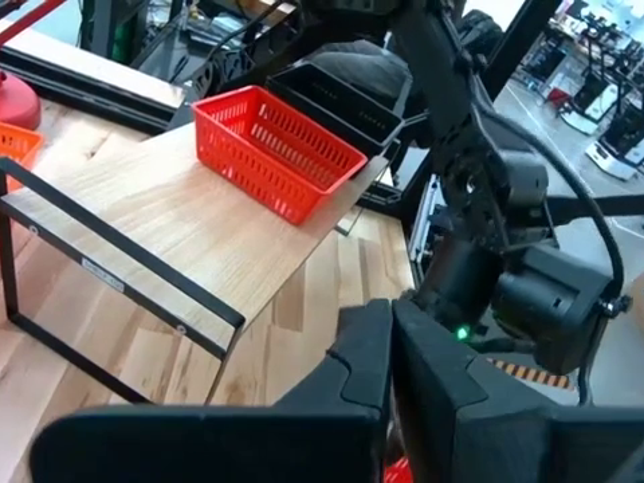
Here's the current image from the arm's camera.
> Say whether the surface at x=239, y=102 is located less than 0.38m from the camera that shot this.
No
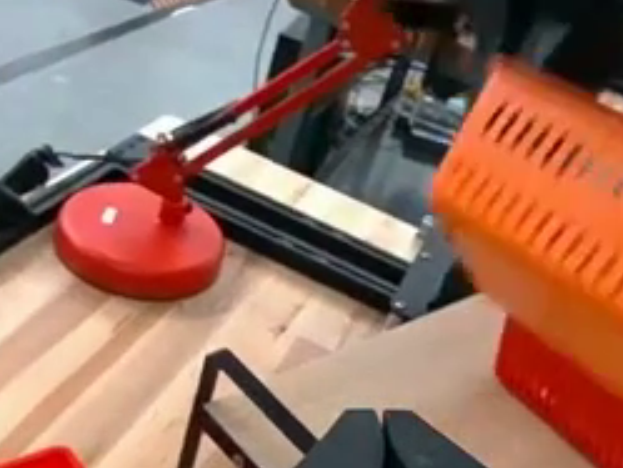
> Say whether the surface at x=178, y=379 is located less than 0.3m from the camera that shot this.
No
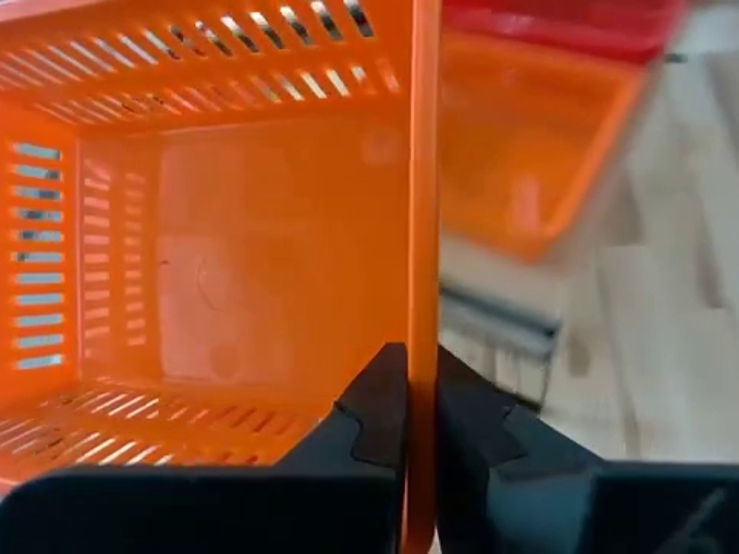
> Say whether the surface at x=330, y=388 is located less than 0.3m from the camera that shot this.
Yes
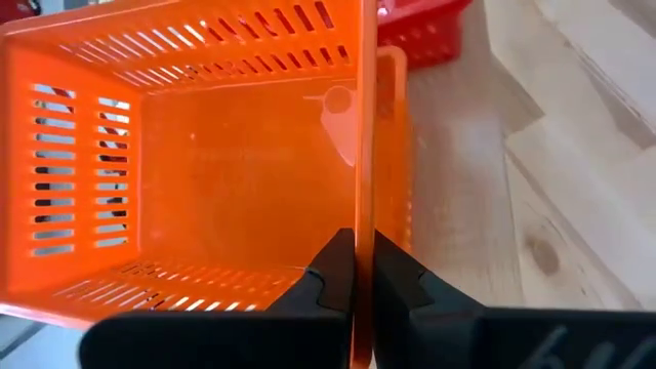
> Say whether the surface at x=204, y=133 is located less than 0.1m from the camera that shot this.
No
